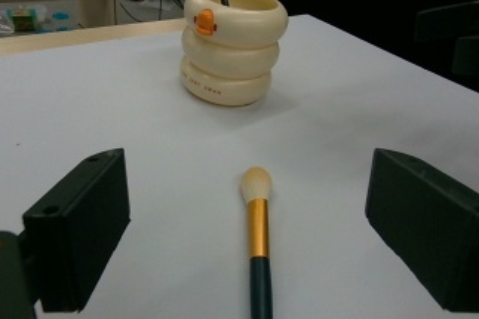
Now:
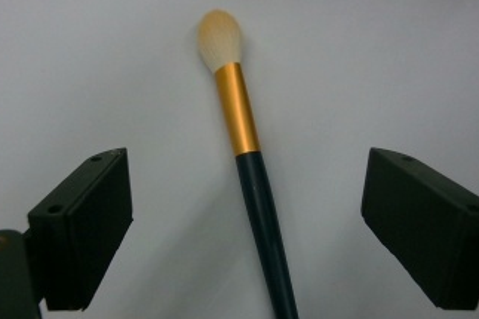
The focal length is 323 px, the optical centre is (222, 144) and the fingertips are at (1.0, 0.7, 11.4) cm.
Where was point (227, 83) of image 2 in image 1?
[255, 210]
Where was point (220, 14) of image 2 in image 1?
[260, 169]
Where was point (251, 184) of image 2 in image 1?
[257, 278]
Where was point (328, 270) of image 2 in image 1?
out of view
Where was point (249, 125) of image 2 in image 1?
[265, 240]
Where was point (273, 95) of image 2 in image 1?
[285, 231]
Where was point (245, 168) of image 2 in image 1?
[256, 267]
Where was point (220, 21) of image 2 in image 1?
[260, 172]
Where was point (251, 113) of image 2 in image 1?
[268, 234]
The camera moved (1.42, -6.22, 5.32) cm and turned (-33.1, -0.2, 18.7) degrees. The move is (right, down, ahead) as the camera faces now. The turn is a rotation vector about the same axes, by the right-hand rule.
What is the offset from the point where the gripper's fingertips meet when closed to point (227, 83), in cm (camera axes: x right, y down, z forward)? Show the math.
In image 1: (255, 210)
Lens distortion: small
With the camera's turn undone = (255, 210) rotated by (33.1, 0.2, -18.7) degrees = (247, 4)
Parallax in y = 4 − 83 = -79 px
Pixels from centre = 4 − 144 = -140 px
Depth = (focal length × move down − pixels from centre × move ahead) / parallax = (323 × (-6.22) − (-140) × 5.32) / (-79) = (-2009.06 − (-744.8)) / (-79) = -1264.26 / (-79) = 16.0 cm
Right of the camera = (x − centre x) × depth / focal length = (227 − 222) × 16.0 / 323 = 0.2 cm
Down from the camera = (y − centre y) × depth / focal length = (83 − 144) × 16.0 / 323 = -3.0 cm
From the fingertips = (right, down, depth) − fingertips = (0.2, -3.0, 16.0) − (1.0, 0.7, 11.4) = (-0.8, -3.7, 4.6) cm
Between the fingers? no
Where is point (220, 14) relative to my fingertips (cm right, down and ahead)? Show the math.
In image 1: (260, 169)
Lens distortion: small
With the camera's turn undone = (260, 169) rotated by (33.1, 0.2, -18.7) degrees = (240, -46)
Parallax in y = -46 − 14 = -60 px
Pixels from centre = -46 − 144 = -190 px
Depth = (focal length × move down − pixels from centre × move ahead) / parallax = (323 × (-6.22) − (-190) × 5.32) / (-60) = (-2009.06 − (-1010.8)) / (-60) = -998.26 / (-60) = 16.6 cm
Right of the camera = (x − centre x) × depth / focal length = (220 − 222) × 16.6 / 323 = -0.1 cm
Down from the camera = (y − centre y) × depth / focal length = (14 − 144) × 16.6 / 323 = -6.7 cm
From the fingertips = (right, down, depth) − fingertips = (-0.1, -6.7, 16.6) − (1.0, 0.7, 11.4) = (-1.1, -7.4, 5.2) cm
Between the fingers? no
